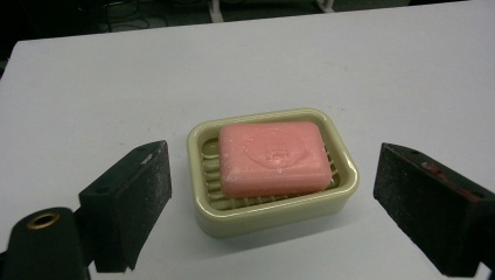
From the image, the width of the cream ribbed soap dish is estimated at 4.7 inches.
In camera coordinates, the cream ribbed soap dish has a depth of 7.9 inches.
